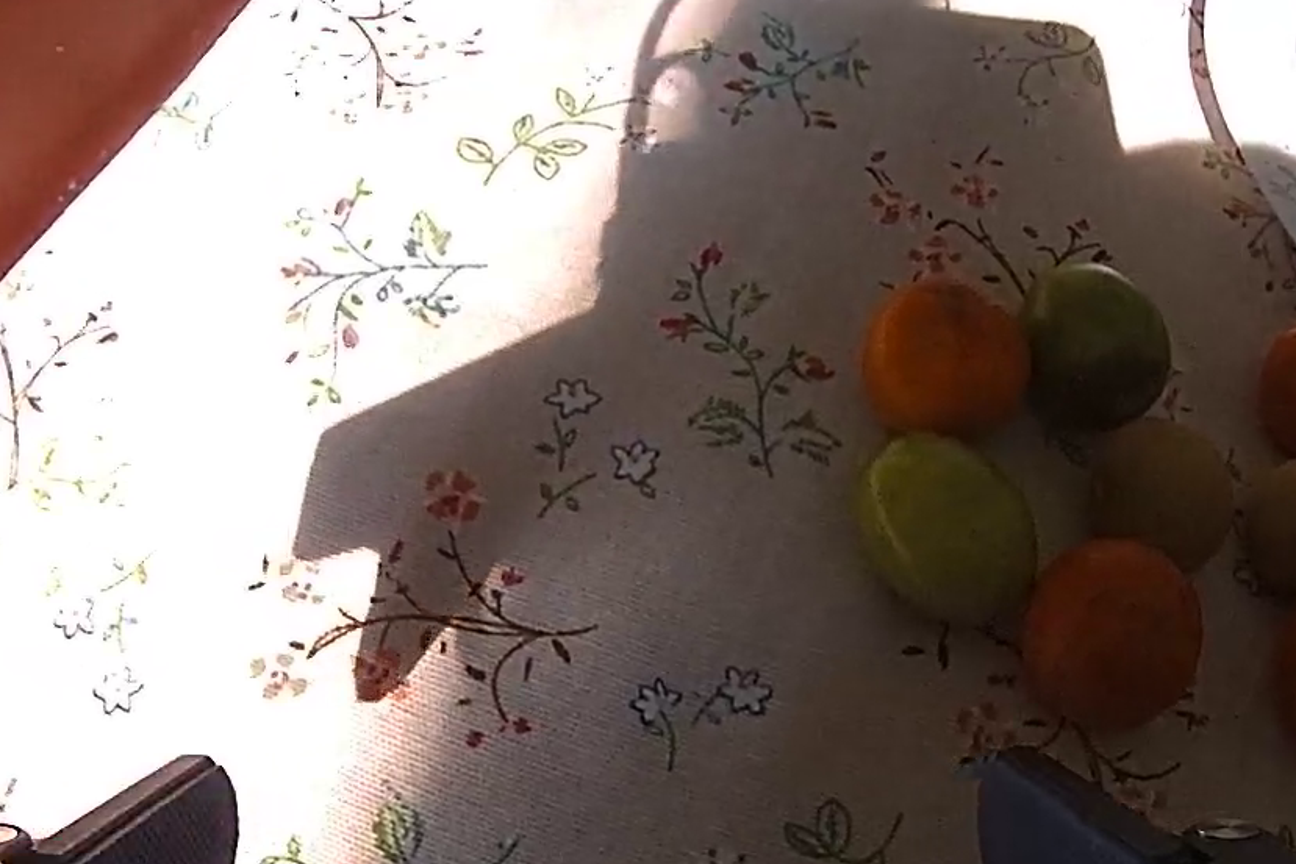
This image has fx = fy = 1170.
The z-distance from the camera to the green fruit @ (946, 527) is 7 in.
